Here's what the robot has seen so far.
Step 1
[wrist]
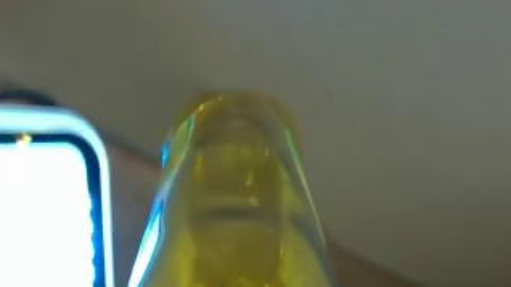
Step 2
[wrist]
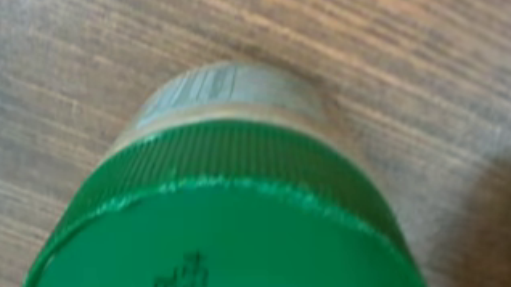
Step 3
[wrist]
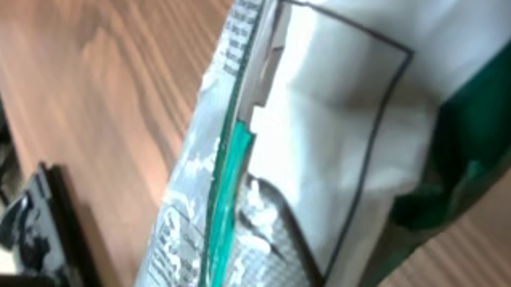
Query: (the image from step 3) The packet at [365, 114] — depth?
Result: approx. 6.5 cm
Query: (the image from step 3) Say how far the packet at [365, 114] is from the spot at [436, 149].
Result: approx. 1.1 cm
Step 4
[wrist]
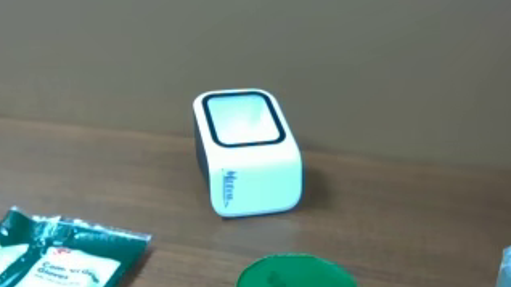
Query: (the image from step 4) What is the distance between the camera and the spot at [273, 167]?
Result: approx. 48.9 cm
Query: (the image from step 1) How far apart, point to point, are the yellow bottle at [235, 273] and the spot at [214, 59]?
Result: approx. 19.6 cm
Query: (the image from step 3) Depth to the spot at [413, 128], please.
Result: approx. 6.6 cm
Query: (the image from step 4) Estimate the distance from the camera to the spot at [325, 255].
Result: approx. 44.2 cm
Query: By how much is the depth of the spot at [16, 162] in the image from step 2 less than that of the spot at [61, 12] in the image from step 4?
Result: 48.0 cm
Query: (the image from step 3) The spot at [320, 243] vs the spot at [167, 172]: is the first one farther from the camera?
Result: no
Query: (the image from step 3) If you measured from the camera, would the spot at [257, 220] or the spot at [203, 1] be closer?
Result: the spot at [257, 220]
